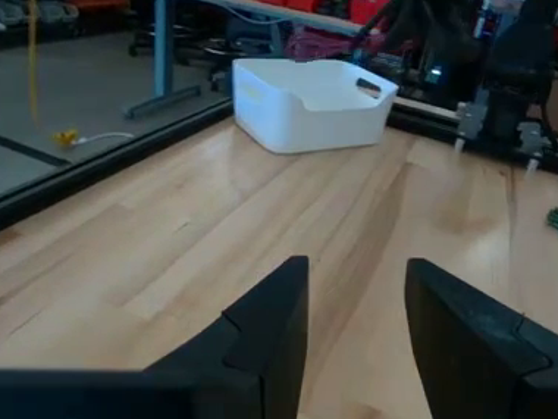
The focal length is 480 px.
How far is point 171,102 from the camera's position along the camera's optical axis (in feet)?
10.866

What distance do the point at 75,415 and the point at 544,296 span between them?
0.446 metres

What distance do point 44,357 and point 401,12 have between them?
1.413 feet

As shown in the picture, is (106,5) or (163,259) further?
(106,5)

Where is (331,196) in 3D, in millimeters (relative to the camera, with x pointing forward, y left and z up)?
(516, -58, 14)

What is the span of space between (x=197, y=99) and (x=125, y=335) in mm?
3297

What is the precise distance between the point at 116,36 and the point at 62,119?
213.2cm

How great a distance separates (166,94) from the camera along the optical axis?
10.934 ft

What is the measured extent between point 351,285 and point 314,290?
0.104ft

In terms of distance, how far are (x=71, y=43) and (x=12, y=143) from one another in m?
2.080

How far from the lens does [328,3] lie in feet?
7.552

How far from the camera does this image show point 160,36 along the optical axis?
3143 mm

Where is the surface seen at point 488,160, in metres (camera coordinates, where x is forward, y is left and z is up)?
(0.669, -0.306, 0.071)

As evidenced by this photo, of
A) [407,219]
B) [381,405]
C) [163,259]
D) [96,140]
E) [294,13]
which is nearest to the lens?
[381,405]

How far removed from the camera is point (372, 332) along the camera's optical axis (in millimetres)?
340

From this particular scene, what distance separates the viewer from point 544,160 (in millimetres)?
666

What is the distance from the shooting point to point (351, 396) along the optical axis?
0.291 m

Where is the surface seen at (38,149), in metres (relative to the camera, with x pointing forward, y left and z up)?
(2.484, 1.197, 0.303)

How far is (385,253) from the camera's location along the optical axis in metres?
0.429

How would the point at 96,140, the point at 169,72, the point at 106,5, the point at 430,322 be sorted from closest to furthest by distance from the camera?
the point at 430,322, the point at 96,140, the point at 169,72, the point at 106,5

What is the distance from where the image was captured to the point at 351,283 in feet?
1.268

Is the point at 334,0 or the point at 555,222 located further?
the point at 334,0

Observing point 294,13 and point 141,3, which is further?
point 141,3
